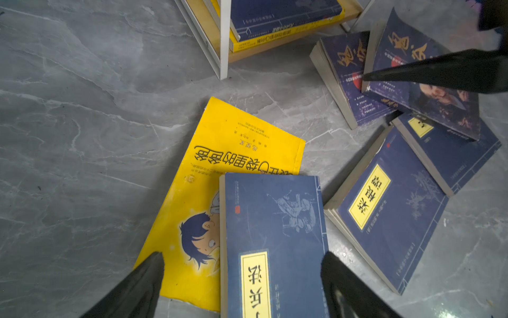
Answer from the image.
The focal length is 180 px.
If a horizontal line sweeps down the photo from its top edge, which would it touch first, the navy book at (274, 233) or the yellow cartoon book at (220, 143)?
Answer:
the yellow cartoon book
Scanning this photo from bottom to top, which do you reach first, the navy book at (274, 233) or the yellow cartoon book at (220, 143)?
Answer:
the navy book
